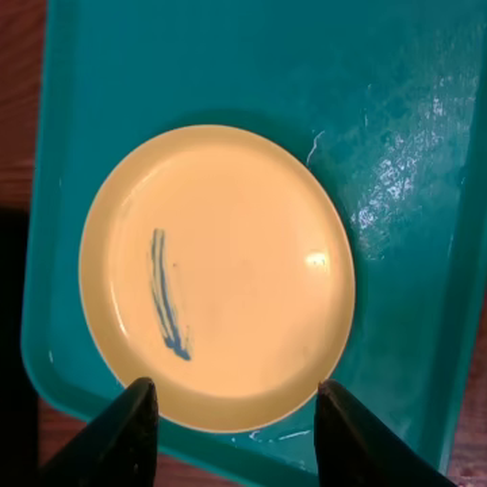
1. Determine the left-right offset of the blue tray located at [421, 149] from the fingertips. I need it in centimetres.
9.8 cm to the right
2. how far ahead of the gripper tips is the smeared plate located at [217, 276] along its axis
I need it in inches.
6.9 in
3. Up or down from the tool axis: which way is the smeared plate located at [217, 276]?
down
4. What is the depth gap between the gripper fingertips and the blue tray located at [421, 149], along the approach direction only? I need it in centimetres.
16.0 cm
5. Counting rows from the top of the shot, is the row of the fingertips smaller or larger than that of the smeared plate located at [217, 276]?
larger
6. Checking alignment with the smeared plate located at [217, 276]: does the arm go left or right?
left
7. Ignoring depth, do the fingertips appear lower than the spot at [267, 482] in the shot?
no
